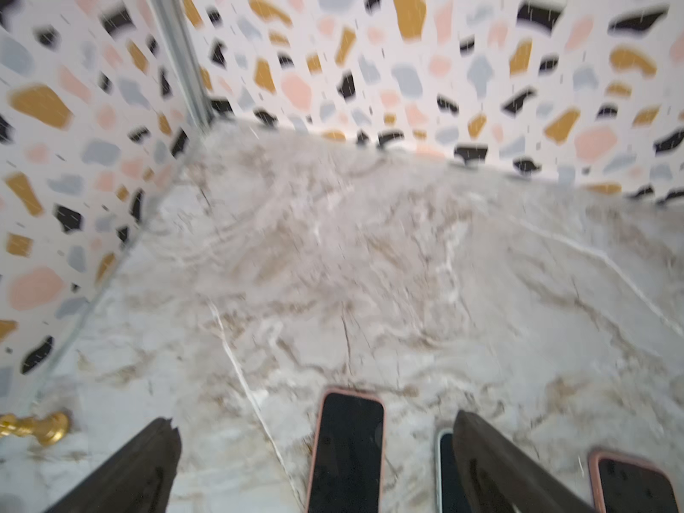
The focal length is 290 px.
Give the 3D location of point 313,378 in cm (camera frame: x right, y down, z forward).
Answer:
(-3.4, 13.5, 33.4)

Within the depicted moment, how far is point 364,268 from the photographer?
1.342 ft

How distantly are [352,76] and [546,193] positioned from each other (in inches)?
14.36

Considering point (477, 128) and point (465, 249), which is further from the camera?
point (477, 128)

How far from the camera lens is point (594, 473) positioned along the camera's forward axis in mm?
315

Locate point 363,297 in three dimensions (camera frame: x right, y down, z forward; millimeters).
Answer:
(27, 52, 388)

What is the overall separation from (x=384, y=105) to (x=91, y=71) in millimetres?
414

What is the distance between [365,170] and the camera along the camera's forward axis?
0.502 m

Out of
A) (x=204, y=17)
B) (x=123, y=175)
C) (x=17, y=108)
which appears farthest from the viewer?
(x=204, y=17)

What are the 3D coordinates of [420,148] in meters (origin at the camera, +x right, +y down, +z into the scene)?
(0.140, -0.182, 0.543)

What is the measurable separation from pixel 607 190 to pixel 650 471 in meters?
0.415

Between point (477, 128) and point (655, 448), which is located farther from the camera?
point (477, 128)

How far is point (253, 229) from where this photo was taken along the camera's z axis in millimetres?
424

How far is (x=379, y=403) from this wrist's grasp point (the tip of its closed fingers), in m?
0.259

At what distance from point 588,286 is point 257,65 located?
59.4 cm

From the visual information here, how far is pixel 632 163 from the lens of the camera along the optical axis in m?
0.509

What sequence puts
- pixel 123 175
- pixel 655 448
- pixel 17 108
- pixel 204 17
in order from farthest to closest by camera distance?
pixel 204 17, pixel 123 175, pixel 655 448, pixel 17 108

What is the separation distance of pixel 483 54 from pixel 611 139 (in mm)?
243

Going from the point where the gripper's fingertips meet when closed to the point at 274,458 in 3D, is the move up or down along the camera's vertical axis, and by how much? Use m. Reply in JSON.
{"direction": "down", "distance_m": 0.147}

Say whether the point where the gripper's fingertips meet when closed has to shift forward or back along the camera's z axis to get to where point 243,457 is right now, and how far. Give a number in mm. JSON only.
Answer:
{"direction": "forward", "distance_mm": 196}

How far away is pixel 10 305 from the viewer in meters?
0.282

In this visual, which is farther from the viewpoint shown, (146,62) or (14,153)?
(146,62)

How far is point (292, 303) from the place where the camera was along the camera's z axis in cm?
37.4

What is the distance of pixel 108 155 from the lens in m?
0.377

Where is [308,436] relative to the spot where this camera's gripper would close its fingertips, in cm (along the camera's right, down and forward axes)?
(-2.9, 13.0, 21.2)

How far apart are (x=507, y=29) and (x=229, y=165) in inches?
17.22

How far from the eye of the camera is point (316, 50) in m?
0.450
